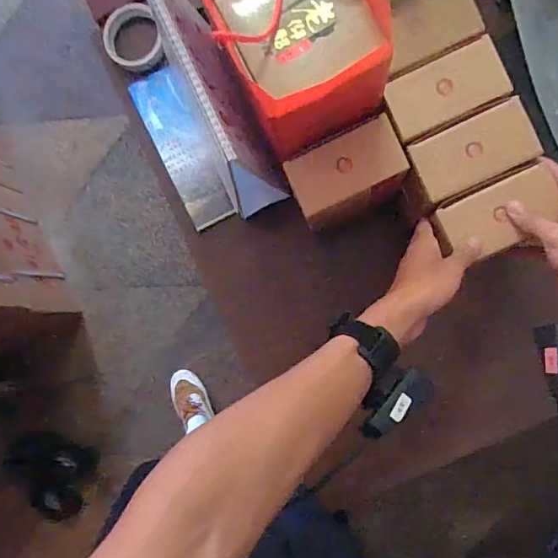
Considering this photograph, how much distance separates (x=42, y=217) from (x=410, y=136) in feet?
4.064

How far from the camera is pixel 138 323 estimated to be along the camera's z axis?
141.8 cm

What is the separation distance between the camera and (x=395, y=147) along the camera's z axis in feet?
1.667

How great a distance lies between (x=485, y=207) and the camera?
0.490 metres

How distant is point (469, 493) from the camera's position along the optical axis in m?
0.634

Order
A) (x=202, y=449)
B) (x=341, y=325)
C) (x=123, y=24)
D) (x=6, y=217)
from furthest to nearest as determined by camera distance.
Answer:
(x=6, y=217) → (x=123, y=24) → (x=341, y=325) → (x=202, y=449)

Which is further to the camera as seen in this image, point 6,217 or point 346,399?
point 6,217

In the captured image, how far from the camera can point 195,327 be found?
141.8 centimetres

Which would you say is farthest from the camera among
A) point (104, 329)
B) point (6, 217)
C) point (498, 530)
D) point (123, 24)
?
point (104, 329)

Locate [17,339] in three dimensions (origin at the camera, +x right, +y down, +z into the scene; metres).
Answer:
(-0.702, 0.165, 1.275)

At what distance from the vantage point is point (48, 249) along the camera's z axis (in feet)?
4.640

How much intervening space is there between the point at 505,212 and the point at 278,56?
268 millimetres

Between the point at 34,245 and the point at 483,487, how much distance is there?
4.189 feet

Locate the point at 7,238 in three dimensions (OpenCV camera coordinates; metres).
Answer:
(-0.703, -0.102, 1.250)

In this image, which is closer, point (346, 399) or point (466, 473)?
point (346, 399)

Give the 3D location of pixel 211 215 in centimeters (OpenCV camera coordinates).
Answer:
(-9.6, -8.9, 68.7)

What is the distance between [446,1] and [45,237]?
1.257 metres

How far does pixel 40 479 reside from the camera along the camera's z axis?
1389 mm

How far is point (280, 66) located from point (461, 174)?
21.3 cm

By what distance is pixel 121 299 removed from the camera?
4.655 ft

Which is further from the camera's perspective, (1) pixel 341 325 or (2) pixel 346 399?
(1) pixel 341 325

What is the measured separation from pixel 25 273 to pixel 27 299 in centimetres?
6.9

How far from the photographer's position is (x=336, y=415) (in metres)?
0.351
